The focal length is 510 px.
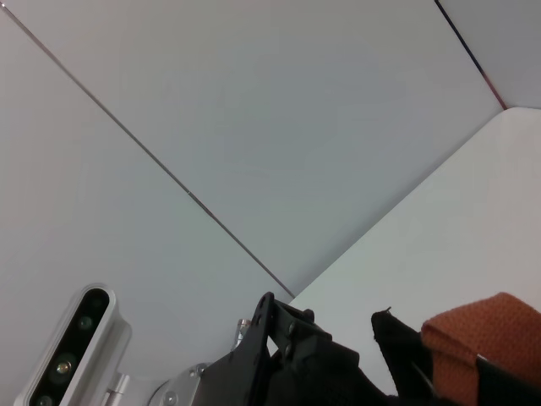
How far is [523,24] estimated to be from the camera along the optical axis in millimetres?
552

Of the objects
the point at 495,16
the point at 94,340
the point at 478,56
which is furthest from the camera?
the point at 478,56

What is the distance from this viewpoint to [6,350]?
653 mm

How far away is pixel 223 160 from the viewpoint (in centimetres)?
64.8

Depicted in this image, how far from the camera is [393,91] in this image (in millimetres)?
679

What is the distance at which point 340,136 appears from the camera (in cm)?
67.9

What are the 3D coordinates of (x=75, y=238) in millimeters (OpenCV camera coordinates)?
(-245, 42, 630)

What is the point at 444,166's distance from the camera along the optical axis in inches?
28.19

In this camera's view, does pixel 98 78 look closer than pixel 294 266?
Yes

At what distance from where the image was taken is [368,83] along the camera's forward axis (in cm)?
66.6

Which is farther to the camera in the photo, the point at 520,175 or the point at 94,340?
the point at 520,175

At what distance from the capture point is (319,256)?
28.61 inches

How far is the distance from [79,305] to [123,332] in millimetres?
33

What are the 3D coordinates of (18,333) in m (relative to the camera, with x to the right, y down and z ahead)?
(-0.324, 0.163, 0.650)

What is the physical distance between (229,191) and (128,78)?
0.183 metres

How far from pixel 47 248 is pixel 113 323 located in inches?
13.79

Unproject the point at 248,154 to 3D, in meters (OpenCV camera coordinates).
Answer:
(-0.035, -0.064, 0.654)

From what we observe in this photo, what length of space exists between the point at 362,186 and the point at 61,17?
42.2 centimetres

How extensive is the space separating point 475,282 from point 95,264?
17.55 inches

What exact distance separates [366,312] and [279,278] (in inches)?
6.37

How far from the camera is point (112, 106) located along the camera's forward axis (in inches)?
23.46

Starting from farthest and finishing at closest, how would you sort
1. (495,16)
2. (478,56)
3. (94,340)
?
(478,56)
(495,16)
(94,340)
